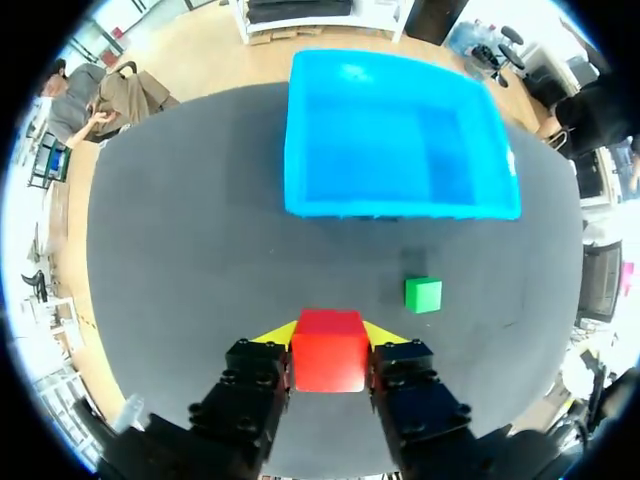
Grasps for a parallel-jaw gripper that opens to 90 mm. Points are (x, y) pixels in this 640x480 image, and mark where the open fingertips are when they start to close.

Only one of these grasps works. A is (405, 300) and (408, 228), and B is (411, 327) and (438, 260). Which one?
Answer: B

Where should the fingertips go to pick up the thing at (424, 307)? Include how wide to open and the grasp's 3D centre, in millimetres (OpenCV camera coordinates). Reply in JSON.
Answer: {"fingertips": [[417, 265], [423, 318]], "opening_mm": 60, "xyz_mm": [97, 52, 206]}

